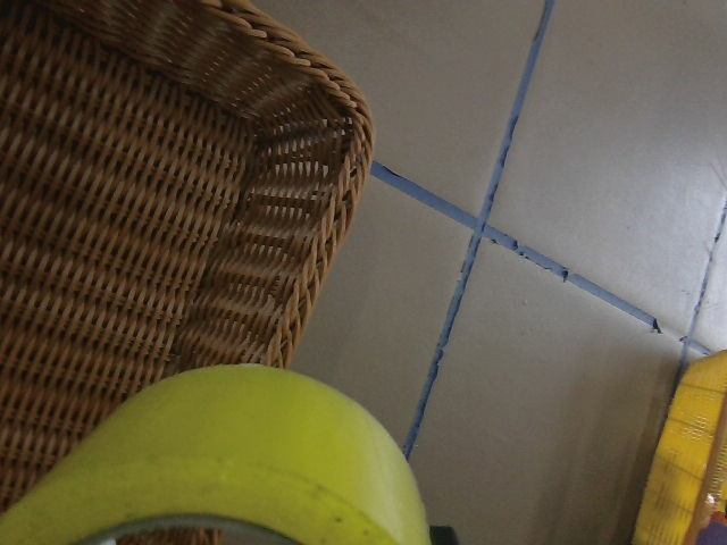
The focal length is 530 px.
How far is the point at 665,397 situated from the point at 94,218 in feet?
2.115

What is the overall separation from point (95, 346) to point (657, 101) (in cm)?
56.0

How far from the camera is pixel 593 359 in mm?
540

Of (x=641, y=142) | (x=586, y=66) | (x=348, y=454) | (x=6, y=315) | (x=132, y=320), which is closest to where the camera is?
(x=348, y=454)

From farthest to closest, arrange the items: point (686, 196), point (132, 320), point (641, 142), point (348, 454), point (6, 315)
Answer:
1. point (686, 196)
2. point (641, 142)
3. point (132, 320)
4. point (6, 315)
5. point (348, 454)

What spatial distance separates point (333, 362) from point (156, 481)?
269 millimetres

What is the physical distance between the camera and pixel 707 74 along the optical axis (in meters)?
0.593

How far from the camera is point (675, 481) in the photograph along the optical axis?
1.973ft

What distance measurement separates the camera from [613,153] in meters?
0.512

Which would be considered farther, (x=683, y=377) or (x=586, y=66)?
(x=683, y=377)

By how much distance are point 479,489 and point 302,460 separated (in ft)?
1.345

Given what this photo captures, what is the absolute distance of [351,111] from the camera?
0.269m

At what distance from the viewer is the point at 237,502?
0.315ft

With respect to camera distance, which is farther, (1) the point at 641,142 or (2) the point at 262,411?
(1) the point at 641,142

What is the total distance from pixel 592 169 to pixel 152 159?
15.55 inches

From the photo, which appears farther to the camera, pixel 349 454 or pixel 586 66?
pixel 586 66

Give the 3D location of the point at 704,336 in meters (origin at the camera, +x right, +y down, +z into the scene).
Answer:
(0.436, 0.078, 0.674)

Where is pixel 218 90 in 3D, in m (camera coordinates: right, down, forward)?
(-0.077, -0.098, 0.280)

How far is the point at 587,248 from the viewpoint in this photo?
509 millimetres

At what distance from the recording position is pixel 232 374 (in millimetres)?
131

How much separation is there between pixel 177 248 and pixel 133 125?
0.218ft

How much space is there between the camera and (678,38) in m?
0.550

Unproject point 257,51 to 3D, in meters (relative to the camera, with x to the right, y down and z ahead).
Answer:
(-0.050, -0.105, 0.247)
